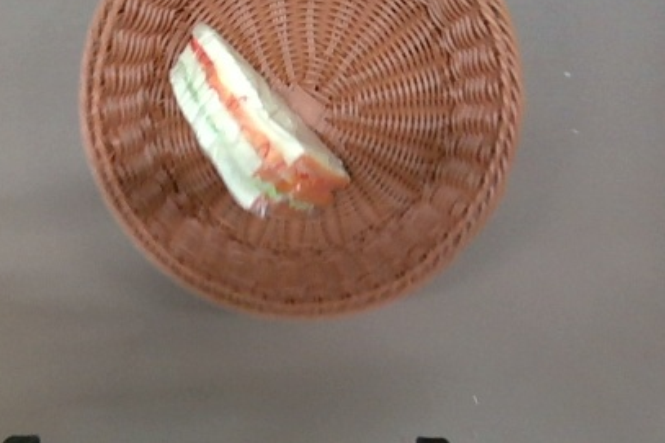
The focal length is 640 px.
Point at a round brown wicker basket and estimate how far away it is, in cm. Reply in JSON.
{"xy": [407, 5], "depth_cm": 43.9}
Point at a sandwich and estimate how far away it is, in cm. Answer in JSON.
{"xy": [252, 125], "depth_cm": 37.2}
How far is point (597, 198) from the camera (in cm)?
48.8
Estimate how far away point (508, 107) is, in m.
0.41
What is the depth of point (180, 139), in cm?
47.0
